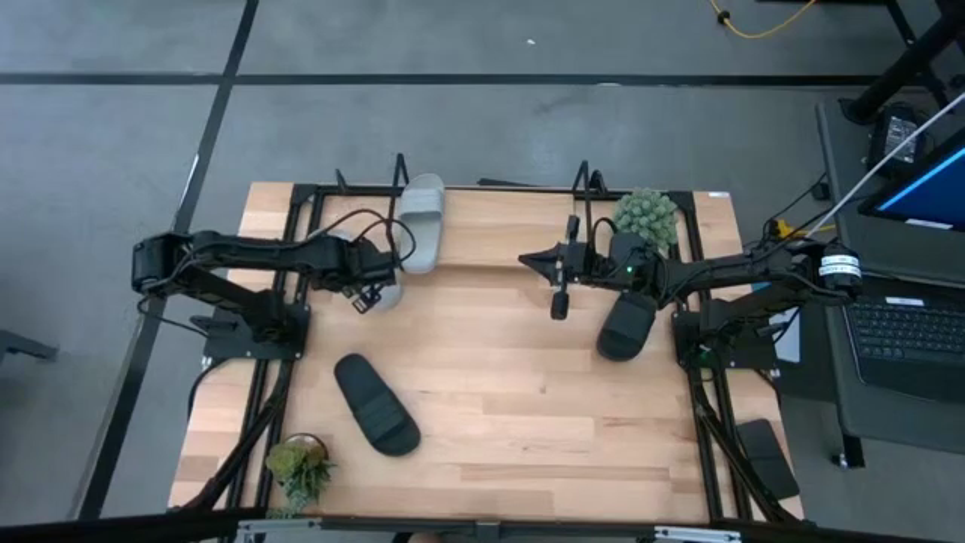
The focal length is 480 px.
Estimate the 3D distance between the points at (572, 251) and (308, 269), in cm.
43.4
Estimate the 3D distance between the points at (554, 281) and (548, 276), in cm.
3.4
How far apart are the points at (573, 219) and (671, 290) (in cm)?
20.7
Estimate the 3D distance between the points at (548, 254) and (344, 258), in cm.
35.6
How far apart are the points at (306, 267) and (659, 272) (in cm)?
59.2
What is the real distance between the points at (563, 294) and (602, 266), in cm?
8.6
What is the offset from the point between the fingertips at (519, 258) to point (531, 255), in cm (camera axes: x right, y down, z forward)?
2.1, -0.5, -1.0
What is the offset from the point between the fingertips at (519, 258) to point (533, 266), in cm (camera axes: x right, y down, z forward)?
2.4, 1.4, -1.5
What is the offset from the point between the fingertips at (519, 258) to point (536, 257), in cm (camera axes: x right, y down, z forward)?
2.9, -0.2, -1.2
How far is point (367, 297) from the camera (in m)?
0.977
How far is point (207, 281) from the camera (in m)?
0.781
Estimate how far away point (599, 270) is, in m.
0.838
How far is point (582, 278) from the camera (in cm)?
79.2
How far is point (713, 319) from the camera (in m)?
0.900
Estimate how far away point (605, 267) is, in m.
0.838
